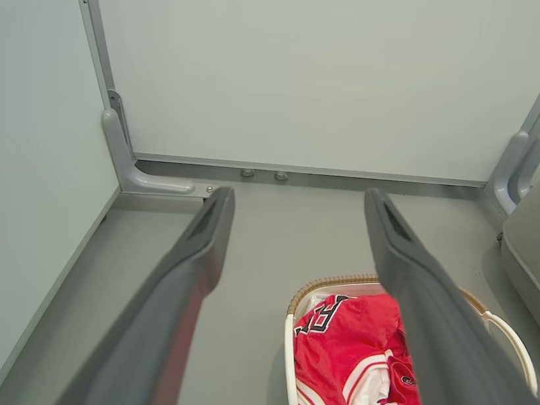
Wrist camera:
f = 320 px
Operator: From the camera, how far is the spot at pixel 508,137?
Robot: Around 30.5 inches
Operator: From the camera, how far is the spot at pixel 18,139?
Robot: Around 16.9 inches
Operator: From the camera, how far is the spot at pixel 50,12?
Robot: Around 18.2 inches
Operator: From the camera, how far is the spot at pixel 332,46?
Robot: Around 26.2 inches
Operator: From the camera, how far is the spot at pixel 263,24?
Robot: Around 25.4 inches
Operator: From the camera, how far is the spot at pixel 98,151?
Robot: Around 25.4 inches
